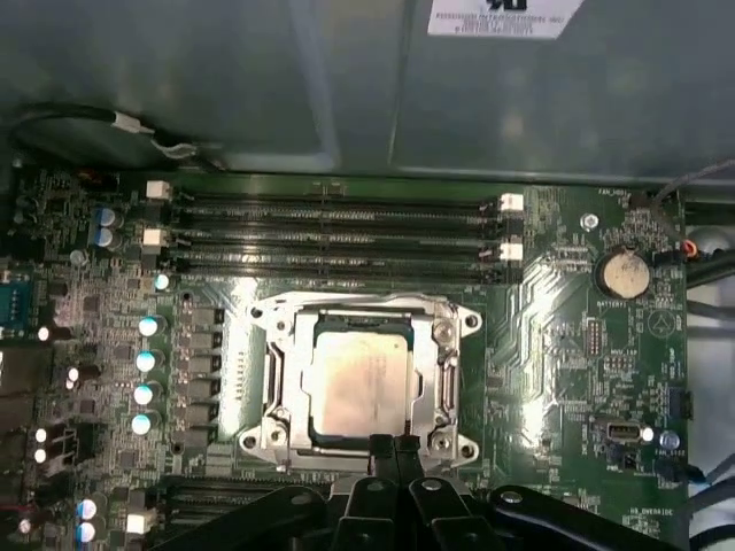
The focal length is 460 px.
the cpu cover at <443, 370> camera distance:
19.3cm
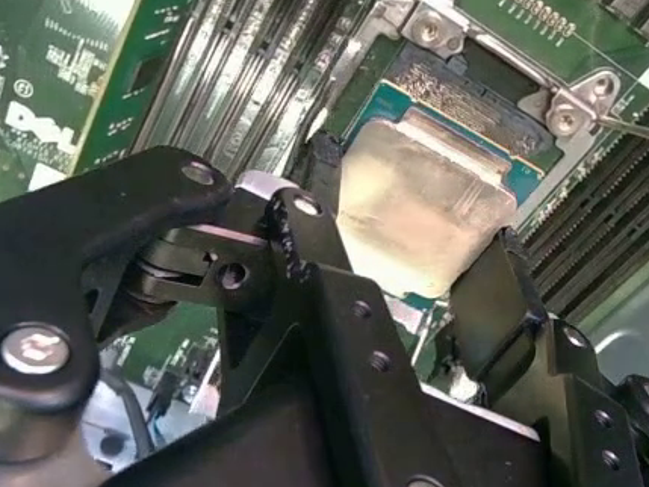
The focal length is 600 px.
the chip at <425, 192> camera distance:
14.0cm
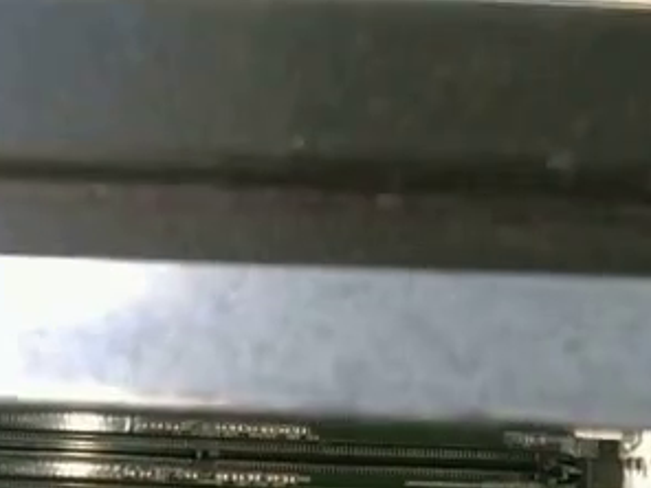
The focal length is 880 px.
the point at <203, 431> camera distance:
17.9cm
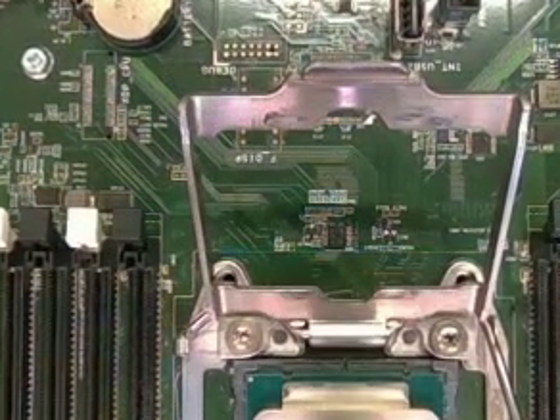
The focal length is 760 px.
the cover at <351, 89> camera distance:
17.4cm
